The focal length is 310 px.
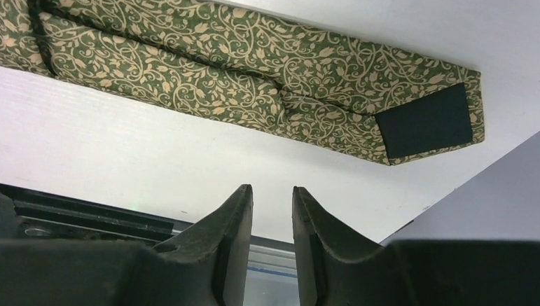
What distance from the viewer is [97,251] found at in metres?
0.033

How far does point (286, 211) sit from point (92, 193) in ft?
0.562

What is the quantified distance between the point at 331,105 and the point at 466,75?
0.068 metres

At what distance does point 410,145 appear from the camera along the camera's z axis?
0.187 meters

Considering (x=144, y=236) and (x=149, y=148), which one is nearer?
(x=149, y=148)

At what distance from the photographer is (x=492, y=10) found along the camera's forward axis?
12.9 centimetres

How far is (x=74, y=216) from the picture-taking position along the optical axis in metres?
0.306

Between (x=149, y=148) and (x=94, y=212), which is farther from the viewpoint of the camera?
(x=94, y=212)

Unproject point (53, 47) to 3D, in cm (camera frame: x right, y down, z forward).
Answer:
(-11.0, -5.4, 15.6)

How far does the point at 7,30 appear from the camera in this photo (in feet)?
0.478

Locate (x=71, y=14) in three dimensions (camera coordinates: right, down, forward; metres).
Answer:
(-0.093, -0.065, 0.144)

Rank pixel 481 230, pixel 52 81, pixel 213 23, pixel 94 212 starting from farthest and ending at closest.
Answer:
pixel 94 212 → pixel 481 230 → pixel 52 81 → pixel 213 23

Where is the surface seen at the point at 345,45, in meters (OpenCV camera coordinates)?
(0.036, -0.051, 0.142)

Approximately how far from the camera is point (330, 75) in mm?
157

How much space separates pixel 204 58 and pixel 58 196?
22.0cm

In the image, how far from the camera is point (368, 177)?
0.739 ft

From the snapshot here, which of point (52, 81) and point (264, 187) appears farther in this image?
point (264, 187)

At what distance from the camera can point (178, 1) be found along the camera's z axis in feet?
0.444

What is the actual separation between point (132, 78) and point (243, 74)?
61 mm

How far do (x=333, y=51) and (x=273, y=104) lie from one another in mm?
43

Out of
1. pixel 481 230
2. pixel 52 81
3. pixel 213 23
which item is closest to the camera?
pixel 213 23

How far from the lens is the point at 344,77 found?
0.515 ft
